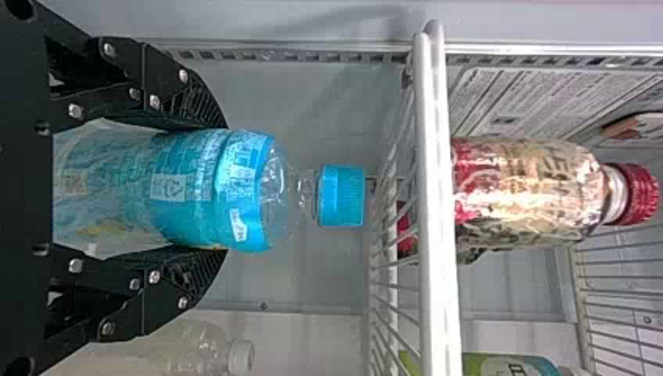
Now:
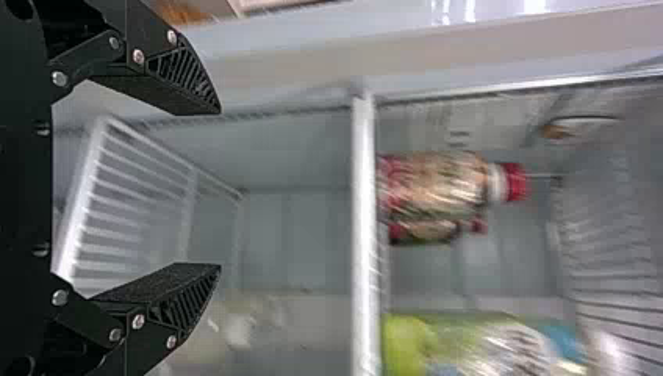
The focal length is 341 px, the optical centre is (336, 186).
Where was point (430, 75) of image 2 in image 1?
[531, 16]
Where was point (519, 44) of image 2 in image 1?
out of view
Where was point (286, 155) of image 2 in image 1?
[260, 129]
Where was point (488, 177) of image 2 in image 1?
[609, 184]
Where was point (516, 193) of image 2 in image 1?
[641, 211]
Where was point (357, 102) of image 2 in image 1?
[424, 42]
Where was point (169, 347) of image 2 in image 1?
on the gripper
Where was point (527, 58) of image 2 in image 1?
out of view
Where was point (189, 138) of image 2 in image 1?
hidden
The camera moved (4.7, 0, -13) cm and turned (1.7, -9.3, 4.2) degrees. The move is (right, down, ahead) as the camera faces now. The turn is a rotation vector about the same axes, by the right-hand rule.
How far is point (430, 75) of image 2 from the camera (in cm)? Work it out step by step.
In image 1: (531, 16)
Lens distortion: small
With the camera's turn undone = (531, 16) rotated by (-1.7, 9.3, -4.2) degrees = (594, -7)
Parallax in x = 594 - 430 = 164 px
Pixels from centre = 594 - 336 = 258 px
Depth = (focal length × move right - pixels from centre × move ahead) / parallax = (341 × 4.7 - 258 × (-13)) / 164 = (1602.7 - (-3354)) / 164 = 4956.7 / 164 = 30.2 cm
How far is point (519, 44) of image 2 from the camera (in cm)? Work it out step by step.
In image 1: out of view, so can't triangulate
Depth ≈ 25.9 cm
